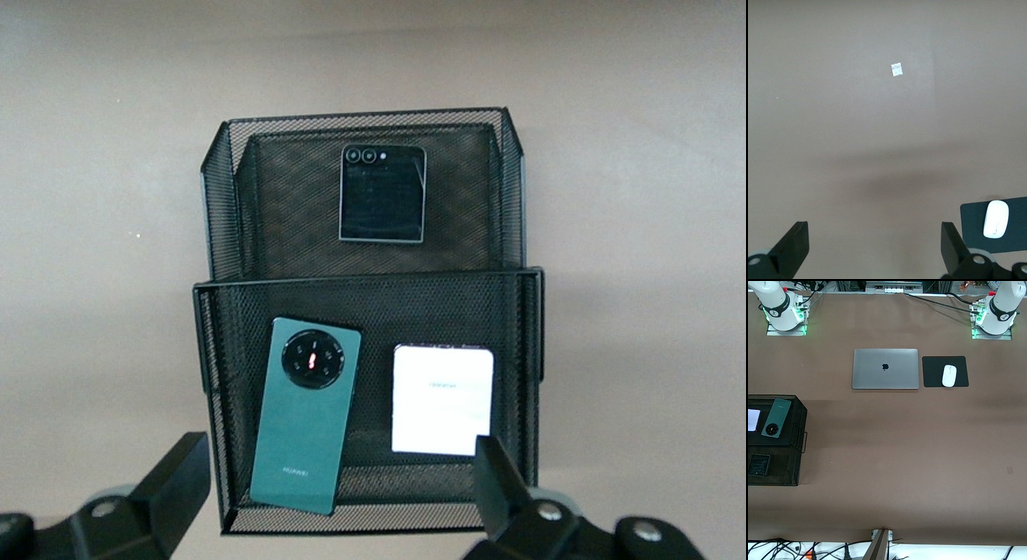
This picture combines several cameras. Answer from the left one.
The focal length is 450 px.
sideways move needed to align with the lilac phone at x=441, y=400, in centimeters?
Roughly 6.3 centimeters to the right.
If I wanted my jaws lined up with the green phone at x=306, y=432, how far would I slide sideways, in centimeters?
I'd say 4.3 centimeters to the left.
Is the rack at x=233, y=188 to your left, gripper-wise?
yes
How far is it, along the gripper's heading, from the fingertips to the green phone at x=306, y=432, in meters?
Close to 0.184 meters.
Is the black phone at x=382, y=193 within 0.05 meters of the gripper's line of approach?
no
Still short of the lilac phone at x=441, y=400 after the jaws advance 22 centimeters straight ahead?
no
